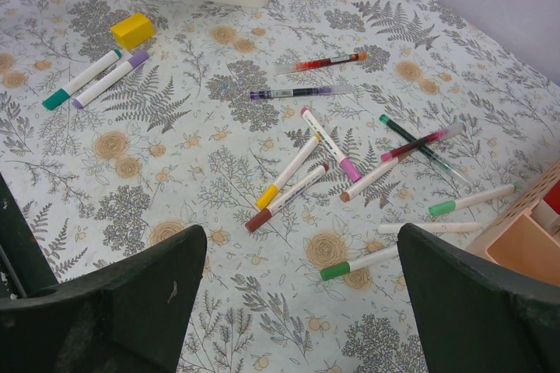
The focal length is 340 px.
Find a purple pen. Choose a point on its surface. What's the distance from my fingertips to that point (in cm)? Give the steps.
Where the fingertips would meet: pixel (301, 231), depth ≈ 14.9 cm
Purple pen: pixel (330, 89), depth ≈ 47.4 cm
Ahead = object depth - fingertip depth = 47.4 - 14.9 = 32.5 cm
Right of the fingertips ≈ 4.0 cm
Down from the fingertips ≈ -16.0 cm
Distance = sqrt(ahead^2 + right^2 + down^2) = sqrt(32.5^2 + 4.0^2 + (-16.0)^2) = 36.4 cm
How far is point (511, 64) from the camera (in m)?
0.538
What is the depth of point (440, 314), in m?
0.104
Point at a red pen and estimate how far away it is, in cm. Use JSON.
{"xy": [289, 67], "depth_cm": 48.9}
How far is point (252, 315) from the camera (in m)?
0.336
